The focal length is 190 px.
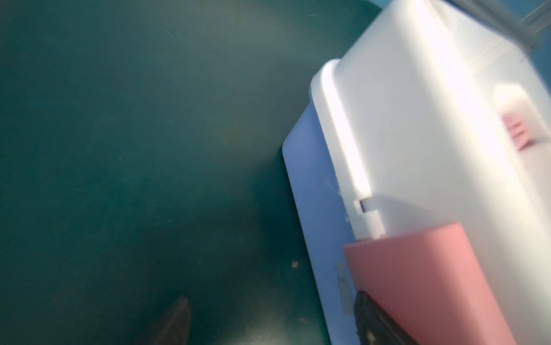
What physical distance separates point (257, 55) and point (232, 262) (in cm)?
19.8

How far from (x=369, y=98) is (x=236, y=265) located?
0.128m

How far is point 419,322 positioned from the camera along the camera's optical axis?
68mm

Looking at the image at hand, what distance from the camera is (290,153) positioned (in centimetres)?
16.7

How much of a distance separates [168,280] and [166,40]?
0.187 m

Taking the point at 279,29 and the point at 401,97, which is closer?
the point at 401,97

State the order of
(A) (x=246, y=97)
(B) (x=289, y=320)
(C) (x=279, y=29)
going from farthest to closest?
1. (C) (x=279, y=29)
2. (A) (x=246, y=97)
3. (B) (x=289, y=320)

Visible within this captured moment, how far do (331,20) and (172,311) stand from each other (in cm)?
37.4

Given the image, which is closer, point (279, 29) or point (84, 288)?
point (84, 288)

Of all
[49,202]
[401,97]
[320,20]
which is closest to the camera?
[401,97]

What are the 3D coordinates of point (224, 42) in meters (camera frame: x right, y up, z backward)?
(-0.053, 0.125, -0.205)

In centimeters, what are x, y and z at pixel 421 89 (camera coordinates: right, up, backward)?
(5.8, 3.1, -8.0)

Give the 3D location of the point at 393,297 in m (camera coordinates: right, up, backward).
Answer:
(0.047, -0.047, -0.076)

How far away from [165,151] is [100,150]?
1.51 inches

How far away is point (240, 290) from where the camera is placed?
13.2 centimetres

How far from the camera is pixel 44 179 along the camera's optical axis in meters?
0.111

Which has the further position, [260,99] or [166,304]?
[260,99]

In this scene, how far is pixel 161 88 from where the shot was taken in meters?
0.160

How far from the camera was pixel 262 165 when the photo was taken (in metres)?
0.173

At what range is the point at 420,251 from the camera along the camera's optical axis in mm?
68

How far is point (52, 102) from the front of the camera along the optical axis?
127mm

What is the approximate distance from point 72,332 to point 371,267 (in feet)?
0.505

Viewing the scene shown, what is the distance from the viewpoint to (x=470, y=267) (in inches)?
2.49
